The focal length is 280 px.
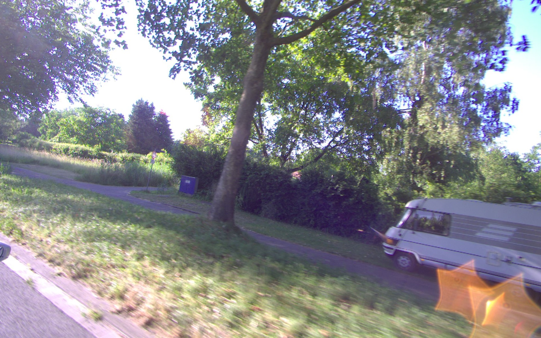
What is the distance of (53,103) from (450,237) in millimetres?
28362

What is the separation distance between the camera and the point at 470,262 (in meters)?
8.42

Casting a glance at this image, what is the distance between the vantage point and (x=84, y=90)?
22694 mm

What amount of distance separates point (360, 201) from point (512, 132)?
6.78m

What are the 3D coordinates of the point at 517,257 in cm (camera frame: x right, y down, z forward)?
(700, 223, 792)

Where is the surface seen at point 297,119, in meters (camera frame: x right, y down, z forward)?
(1.69, -3.65, 18.50)

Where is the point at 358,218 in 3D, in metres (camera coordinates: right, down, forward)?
(4.47, 2.09, 14.32)

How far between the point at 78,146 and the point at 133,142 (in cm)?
2419

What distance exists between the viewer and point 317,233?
46.5 ft

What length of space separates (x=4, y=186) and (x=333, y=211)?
511 inches

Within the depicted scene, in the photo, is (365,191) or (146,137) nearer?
(365,191)

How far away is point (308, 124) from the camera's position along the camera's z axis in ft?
60.2

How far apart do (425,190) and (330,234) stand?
5241 millimetres

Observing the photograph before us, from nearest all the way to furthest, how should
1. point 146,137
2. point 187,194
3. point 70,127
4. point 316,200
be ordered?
1. point 316,200
2. point 187,194
3. point 70,127
4. point 146,137

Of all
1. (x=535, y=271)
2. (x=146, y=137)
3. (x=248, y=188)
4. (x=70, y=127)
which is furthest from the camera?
(x=146, y=137)

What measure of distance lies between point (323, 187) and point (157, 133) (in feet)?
205

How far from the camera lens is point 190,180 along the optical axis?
19295mm

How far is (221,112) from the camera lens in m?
21.9

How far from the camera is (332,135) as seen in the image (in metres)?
21.4

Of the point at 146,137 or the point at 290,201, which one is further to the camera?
the point at 146,137

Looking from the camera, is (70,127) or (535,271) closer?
(535,271)

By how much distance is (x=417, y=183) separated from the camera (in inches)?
570

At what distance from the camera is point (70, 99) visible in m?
22.1
